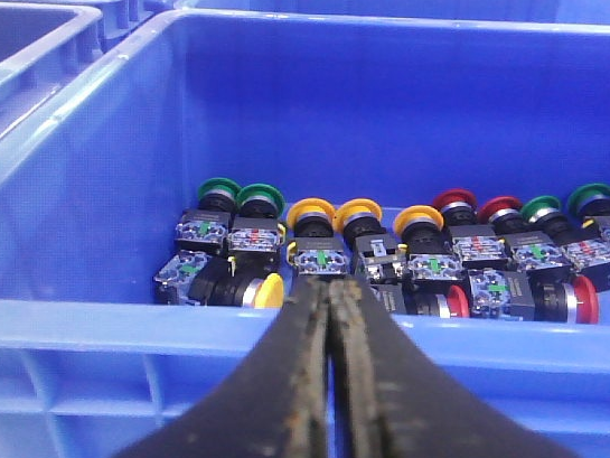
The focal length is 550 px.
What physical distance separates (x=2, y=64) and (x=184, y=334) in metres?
0.235

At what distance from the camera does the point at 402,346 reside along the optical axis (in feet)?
0.297

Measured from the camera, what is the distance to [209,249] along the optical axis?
38.8 cm

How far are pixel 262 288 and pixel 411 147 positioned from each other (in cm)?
18.0

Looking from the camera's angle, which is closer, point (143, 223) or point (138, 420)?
point (138, 420)

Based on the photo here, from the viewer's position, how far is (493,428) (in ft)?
0.214

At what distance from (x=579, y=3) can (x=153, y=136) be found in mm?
539

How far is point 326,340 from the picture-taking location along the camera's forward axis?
0.367 ft

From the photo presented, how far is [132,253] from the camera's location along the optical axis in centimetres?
32.7

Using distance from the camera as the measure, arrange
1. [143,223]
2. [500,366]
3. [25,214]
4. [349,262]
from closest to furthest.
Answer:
[500,366]
[25,214]
[143,223]
[349,262]

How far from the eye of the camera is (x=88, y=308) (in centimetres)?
14.3

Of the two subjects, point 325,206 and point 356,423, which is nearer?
point 356,423

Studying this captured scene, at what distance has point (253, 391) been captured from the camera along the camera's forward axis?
7.6 centimetres

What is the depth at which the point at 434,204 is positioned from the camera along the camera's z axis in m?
0.442

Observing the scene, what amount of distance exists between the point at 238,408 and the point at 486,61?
0.391 metres

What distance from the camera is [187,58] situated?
0.406 m

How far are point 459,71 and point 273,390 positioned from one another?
0.381 m

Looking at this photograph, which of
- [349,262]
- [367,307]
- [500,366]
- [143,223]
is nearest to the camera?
[367,307]

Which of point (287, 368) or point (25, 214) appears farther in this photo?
point (25, 214)

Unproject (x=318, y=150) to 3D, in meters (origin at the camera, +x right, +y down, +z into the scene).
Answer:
(0.011, -0.064, 0.448)

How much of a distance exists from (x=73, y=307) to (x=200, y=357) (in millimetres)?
34

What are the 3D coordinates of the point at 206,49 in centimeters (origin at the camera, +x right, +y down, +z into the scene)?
(-7.3, -13.3, 40.7)

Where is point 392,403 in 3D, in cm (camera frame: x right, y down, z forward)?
(1.1, 2.2, 7.0)
